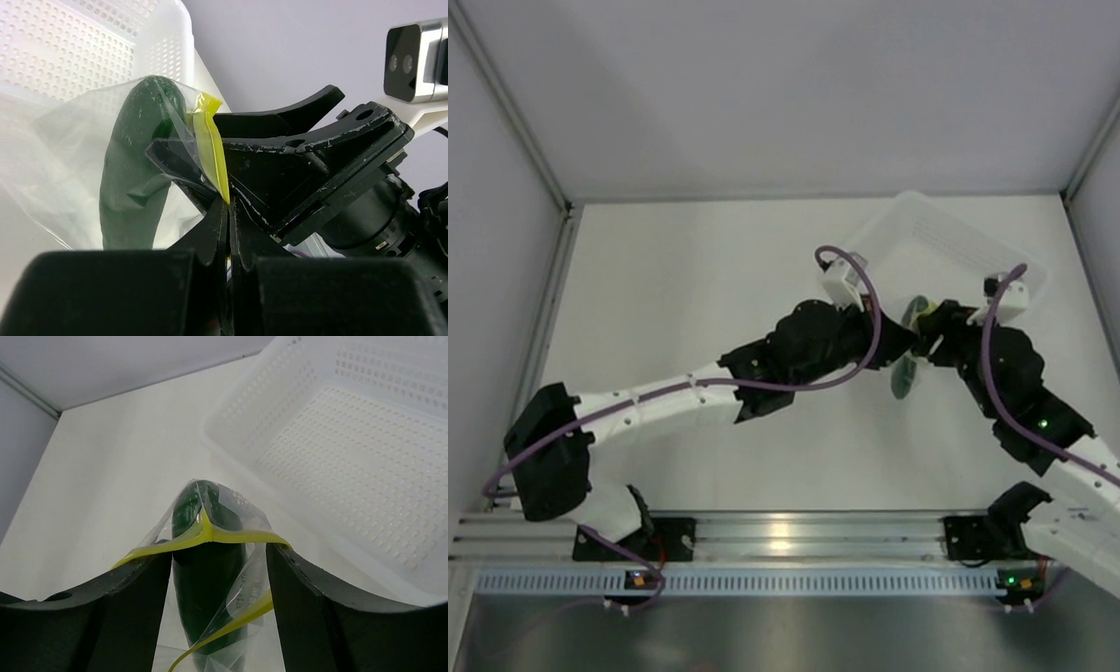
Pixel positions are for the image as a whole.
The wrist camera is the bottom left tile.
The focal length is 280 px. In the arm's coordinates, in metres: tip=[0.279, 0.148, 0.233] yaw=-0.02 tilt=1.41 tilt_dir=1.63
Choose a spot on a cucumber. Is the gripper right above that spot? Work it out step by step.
Cucumber: at (204, 581)
Where the gripper would land: (217, 543)
Offset right in the image ≈ -0.003 m
Offset up in the image ≈ -0.022 m
Image right, in the arm's axes = (cos(yaw), sin(yaw)) = (cos(-0.02), sin(-0.02)) = (1.000, -0.020)
Image up, in the arm's axes = (-sin(yaw), cos(yaw)) = (0.020, 1.000)
Move = offset right × image right + offset up × image up = -0.003 × (1.000, -0.020) + (-0.022) × (0.020, 1.000) = (-0.003, -0.022) m
Target = tip + move = (0.279, 0.148) + (-0.003, -0.022) = (0.276, 0.126) m
Length of the move = √((-0.003)² + (-0.022)²) = 0.022 m
Lined up (within 0.02 m)? 0.022 ≥ 0.02, so no
